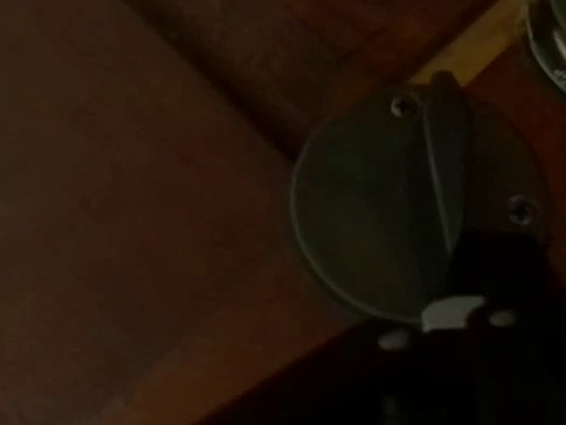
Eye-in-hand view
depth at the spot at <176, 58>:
8.4 inches
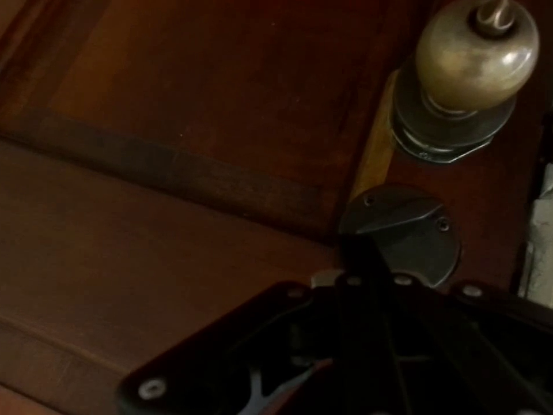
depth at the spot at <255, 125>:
11.1 inches
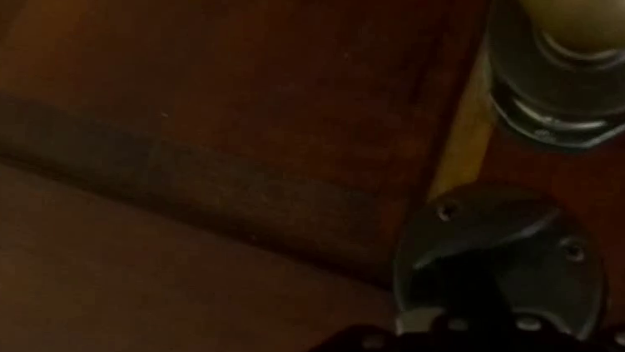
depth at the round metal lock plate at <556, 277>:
6.8 inches
